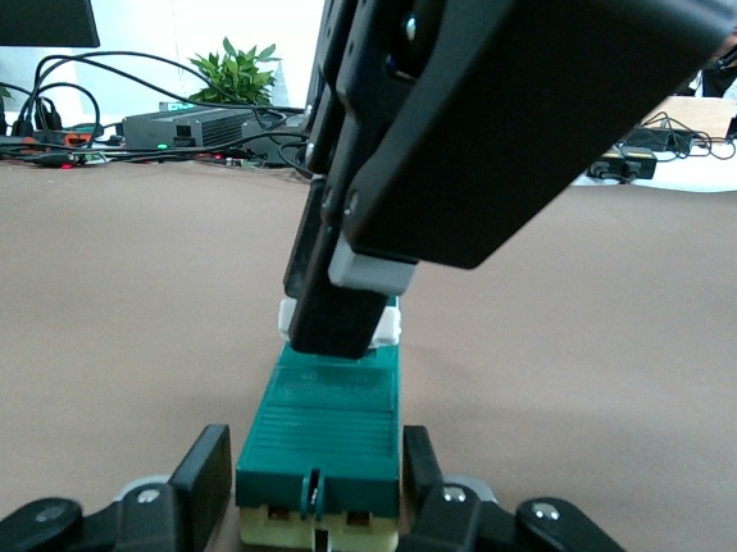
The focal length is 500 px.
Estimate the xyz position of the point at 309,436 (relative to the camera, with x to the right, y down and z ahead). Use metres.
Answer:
(-0.017, 0.046, 0.140)

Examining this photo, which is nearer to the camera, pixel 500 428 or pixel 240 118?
pixel 500 428

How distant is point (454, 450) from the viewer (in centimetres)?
18.0

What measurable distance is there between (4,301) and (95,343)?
0.084 meters

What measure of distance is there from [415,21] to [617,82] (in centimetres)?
4.3

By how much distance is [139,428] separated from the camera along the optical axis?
7.26 inches

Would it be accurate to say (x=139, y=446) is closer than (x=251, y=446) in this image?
No

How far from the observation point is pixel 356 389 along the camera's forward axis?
0.525ft

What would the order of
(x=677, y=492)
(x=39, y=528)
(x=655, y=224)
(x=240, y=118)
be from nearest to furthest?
1. (x=39, y=528)
2. (x=677, y=492)
3. (x=655, y=224)
4. (x=240, y=118)

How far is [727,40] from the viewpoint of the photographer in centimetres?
7.4

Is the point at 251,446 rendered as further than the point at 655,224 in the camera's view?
No

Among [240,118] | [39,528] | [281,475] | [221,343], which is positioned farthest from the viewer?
[240,118]

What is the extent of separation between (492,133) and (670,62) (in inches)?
1.07

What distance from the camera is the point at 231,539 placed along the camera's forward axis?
0.142m

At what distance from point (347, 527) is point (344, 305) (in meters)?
0.060

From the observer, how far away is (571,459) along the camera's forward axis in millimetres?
178

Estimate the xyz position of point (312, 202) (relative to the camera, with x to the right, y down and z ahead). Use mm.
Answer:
(-18, -23, 160)

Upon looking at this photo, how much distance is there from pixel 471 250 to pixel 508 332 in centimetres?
16.5

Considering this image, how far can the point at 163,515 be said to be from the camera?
0.105 m

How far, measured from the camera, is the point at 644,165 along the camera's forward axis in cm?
71.0

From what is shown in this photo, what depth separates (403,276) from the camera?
129 millimetres

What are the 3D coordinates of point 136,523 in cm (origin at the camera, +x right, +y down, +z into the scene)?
(-4.9, 5.2, 10.2)

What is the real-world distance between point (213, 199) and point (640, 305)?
0.385 meters
